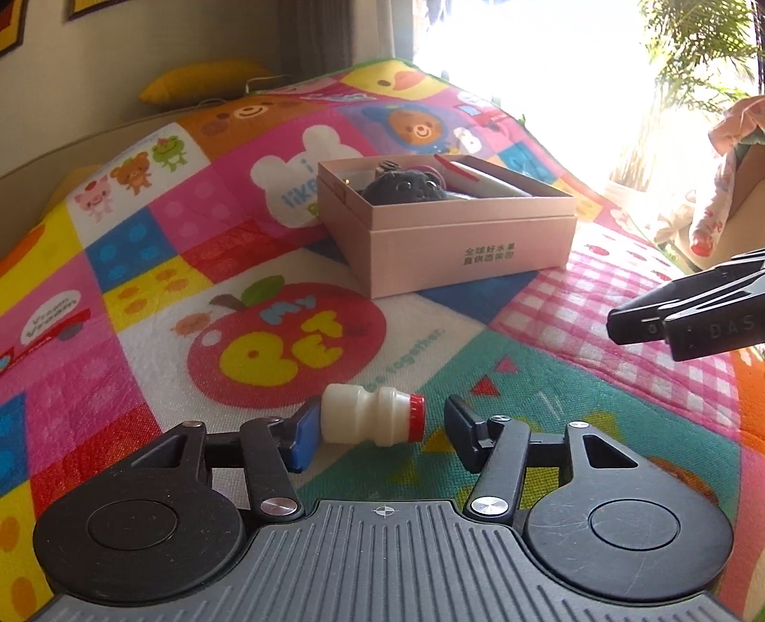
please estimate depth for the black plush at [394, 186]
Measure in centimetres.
24.0
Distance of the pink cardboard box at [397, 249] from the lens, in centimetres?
24.0
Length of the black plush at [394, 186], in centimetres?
5.5
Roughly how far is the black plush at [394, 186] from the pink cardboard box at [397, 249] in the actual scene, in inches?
1.8
